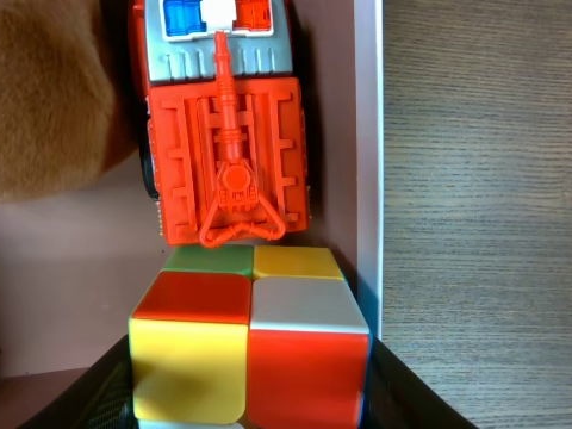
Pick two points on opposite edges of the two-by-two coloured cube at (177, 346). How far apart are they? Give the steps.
Real size ≈ 2.4 cm
Opposite edges: (130, 344), (245, 350)
Size in the image = √((245 − 130)² + (350 − 344)²) = 115 px
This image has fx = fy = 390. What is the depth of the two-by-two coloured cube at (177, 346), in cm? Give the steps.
Distance from the camera = focal length × real size / size in the image = 390 × 2.4 / 115 = 8.1 cm
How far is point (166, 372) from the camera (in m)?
0.08
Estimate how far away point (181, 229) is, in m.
0.12
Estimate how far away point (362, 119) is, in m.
0.10
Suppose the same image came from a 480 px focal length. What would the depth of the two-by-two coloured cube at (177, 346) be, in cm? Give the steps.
Distance from the camera = focal length × real size / size in the image = 480 × 2.4 / 115 = 10.0 cm
